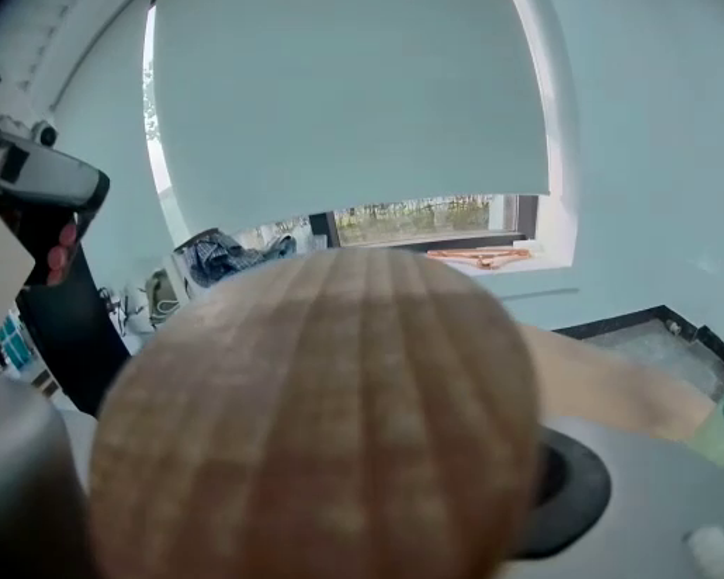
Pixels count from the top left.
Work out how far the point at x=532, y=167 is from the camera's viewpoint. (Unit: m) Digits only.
0.557
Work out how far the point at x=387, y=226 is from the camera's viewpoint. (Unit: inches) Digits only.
40.5
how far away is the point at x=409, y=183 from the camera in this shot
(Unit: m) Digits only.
0.680
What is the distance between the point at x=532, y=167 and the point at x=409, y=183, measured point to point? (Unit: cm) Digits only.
45.0
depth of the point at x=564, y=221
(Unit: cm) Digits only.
55.0
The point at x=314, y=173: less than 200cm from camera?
Yep
